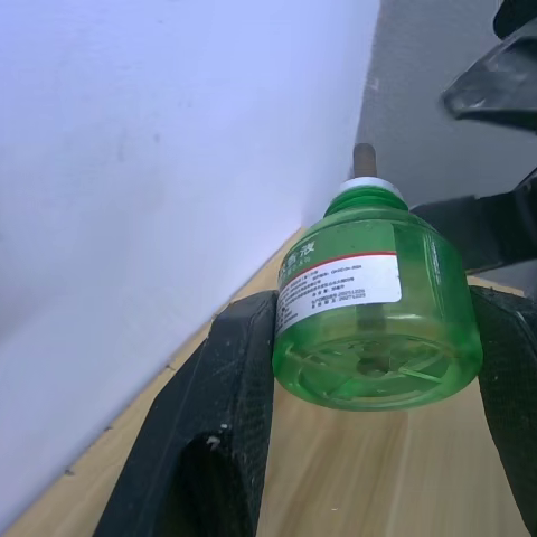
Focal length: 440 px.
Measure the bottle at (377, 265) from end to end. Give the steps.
Physical size: about 5.4 cm
Opposite edges: (377, 178), (377, 410)
Size in the image = 410 - 178 = 232 px
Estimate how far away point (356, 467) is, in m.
0.297
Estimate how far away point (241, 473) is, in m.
0.061
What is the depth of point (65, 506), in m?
0.255
